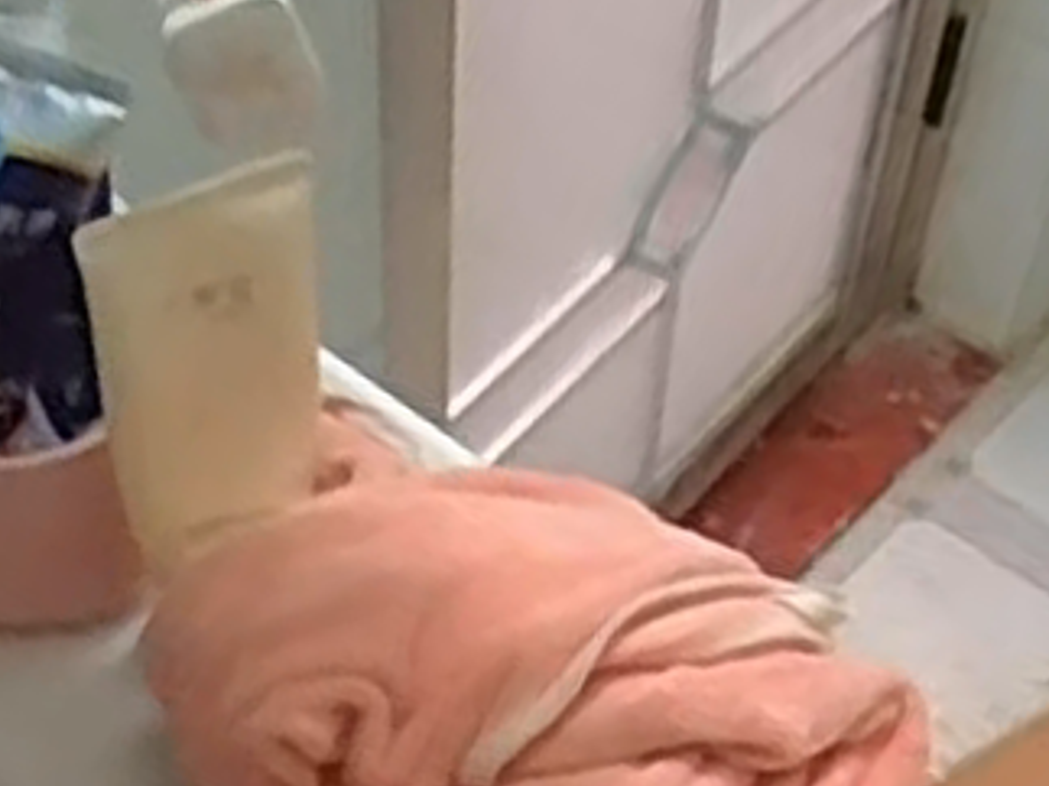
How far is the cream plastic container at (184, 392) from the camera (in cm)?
54.5
